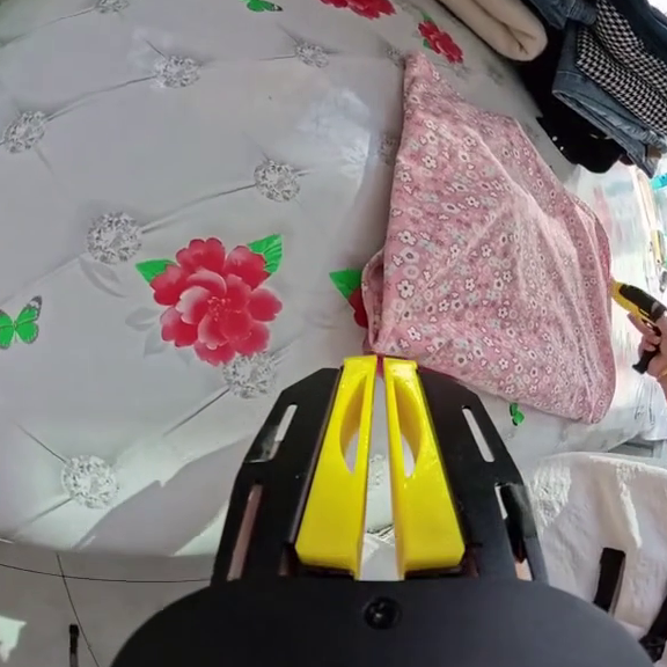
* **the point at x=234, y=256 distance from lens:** 24.6 centimetres
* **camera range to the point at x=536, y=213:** 40.2 centimetres
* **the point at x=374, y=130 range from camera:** 31.1 centimetres
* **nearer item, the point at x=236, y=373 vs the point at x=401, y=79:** The point at x=236, y=373
